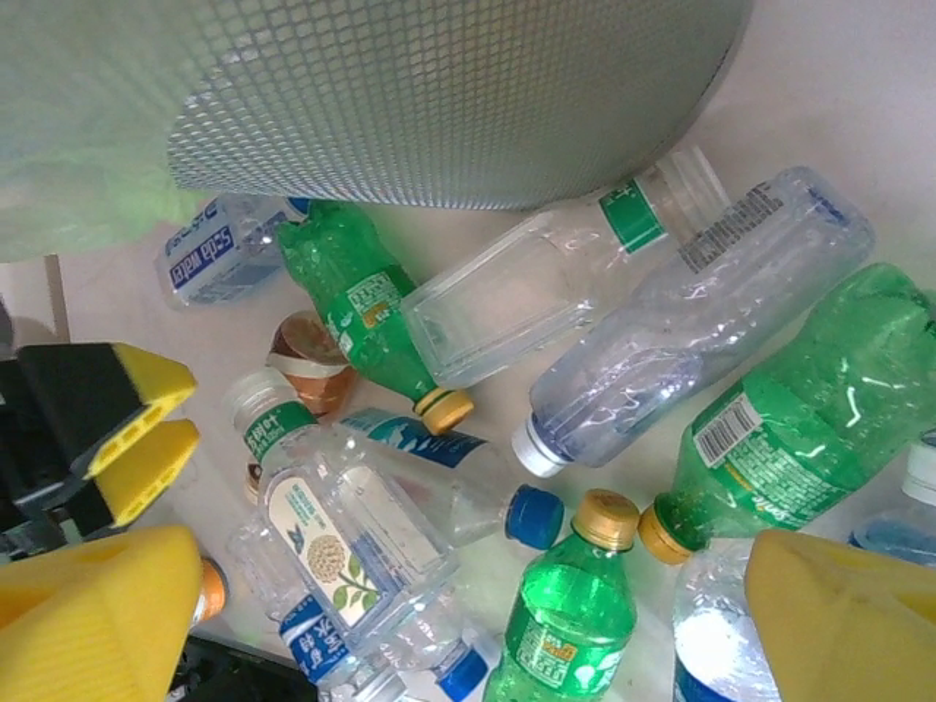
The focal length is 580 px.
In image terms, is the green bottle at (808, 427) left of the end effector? No
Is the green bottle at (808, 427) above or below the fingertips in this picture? Above
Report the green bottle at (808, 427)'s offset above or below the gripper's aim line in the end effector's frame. 49 mm down
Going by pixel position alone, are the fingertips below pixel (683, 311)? Yes
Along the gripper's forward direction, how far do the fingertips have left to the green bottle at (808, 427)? 110 mm
